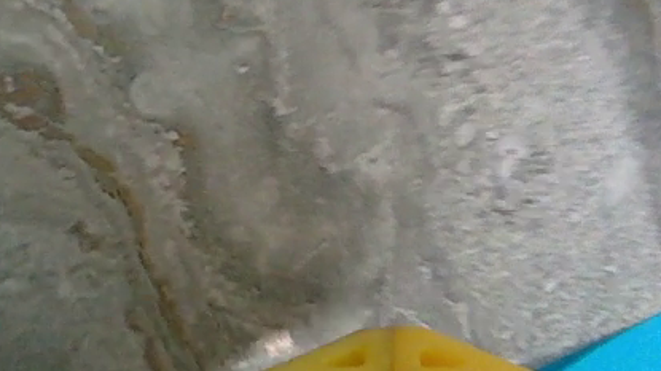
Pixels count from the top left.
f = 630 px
Tell me the along-axis distance from the gripper's tips to the paper at x=642, y=368.
5.0 centimeters
Distance and direction, both horizontal and vertical, from the gripper's aim to the paper at x=642, y=368?
6.7 centimeters to the right, then 5.5 centimeters down
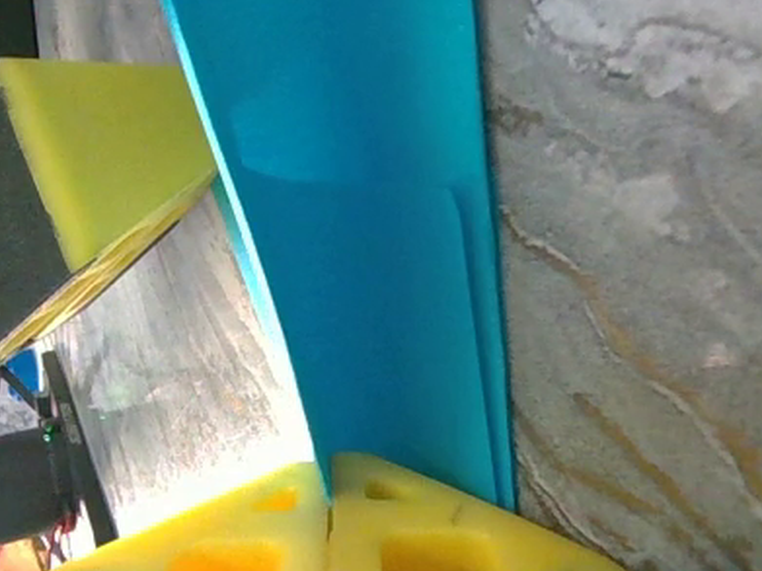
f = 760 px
Distance and direction, both horizontal and vertical, from the gripper's aim to the sheet at x=340, y=90?
0.1 centimeters to the right, then 5.0 centimeters up
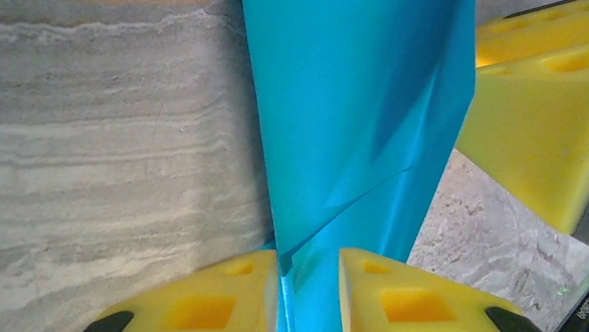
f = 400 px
Distance and direction, both horizontal and vertical, from the gripper's aim to the paper at x=366, y=60?
1.5 centimeters to the right, then 4.2 centimeters up
